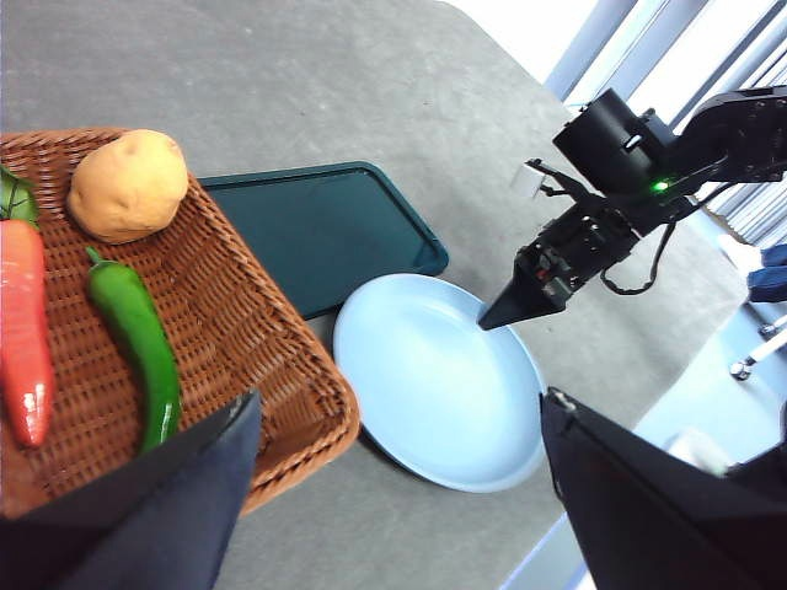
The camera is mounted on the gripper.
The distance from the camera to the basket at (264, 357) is 0.382m.
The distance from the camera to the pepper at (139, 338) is 0.343m.
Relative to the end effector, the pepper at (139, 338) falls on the left.
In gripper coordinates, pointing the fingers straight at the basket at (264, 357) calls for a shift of 0.094m to the left and 0.102m down.
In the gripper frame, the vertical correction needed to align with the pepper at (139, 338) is 0.073m down.
